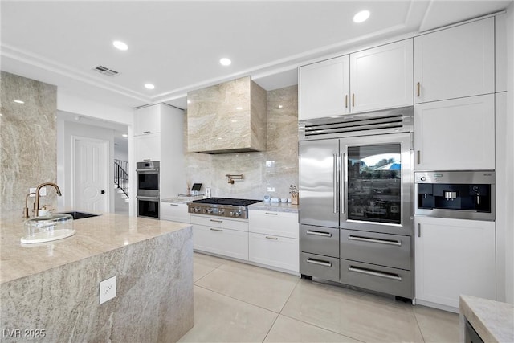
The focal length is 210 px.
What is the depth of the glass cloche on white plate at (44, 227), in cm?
140.9
